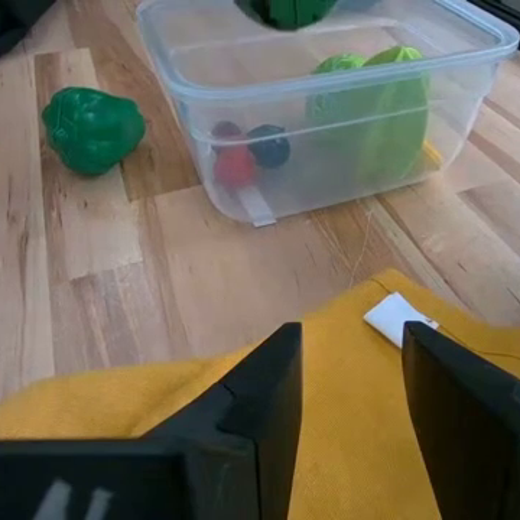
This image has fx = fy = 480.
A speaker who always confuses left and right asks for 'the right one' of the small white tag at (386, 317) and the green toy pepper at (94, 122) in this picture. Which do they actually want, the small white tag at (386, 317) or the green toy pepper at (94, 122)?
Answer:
the green toy pepper
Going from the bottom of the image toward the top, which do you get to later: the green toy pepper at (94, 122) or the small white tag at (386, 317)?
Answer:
the green toy pepper
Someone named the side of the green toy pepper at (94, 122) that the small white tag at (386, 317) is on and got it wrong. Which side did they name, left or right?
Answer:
left
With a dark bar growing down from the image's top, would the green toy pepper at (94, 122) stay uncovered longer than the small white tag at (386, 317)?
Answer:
no
